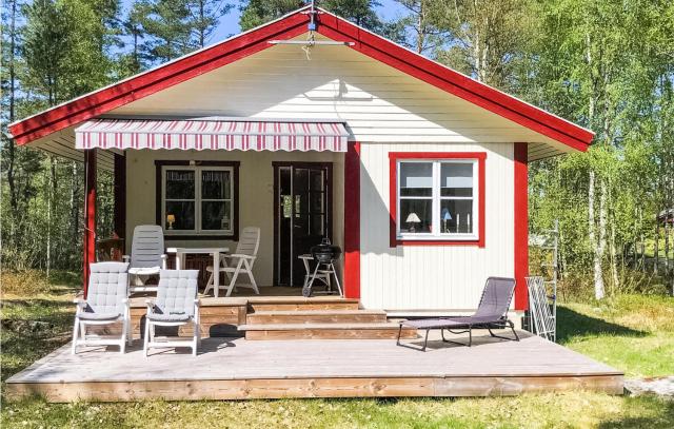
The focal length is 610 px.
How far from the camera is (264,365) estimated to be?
6816mm

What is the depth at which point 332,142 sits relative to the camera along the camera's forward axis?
27.7 feet

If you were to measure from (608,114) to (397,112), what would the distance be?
8.35 m

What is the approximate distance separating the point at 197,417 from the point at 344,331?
2.99m

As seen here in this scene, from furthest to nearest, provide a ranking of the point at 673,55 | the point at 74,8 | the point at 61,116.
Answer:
the point at 74,8
the point at 673,55
the point at 61,116

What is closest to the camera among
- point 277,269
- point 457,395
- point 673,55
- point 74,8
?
point 457,395

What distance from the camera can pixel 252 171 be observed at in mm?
11562

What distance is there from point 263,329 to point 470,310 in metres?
3.23

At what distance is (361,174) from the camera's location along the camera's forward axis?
30.8ft

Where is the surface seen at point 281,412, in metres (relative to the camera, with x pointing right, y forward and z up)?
(-0.55, 6.06, -1.96)

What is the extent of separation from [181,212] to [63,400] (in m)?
5.63

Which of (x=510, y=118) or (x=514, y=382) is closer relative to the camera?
(x=514, y=382)

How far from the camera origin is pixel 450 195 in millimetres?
9469

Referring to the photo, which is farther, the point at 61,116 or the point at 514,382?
the point at 61,116

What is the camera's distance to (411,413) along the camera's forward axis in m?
6.12

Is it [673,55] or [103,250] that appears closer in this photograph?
[103,250]

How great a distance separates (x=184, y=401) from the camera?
6234mm

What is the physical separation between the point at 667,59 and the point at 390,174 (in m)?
10.9

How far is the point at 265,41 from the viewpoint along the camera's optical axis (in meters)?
9.04

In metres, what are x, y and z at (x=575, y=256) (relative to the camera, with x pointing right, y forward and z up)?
(6.76, 17.36, -1.19)

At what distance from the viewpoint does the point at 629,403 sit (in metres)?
6.50

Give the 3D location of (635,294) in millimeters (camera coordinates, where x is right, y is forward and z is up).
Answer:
(7342, 15070, -1968)

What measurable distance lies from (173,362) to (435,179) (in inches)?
186
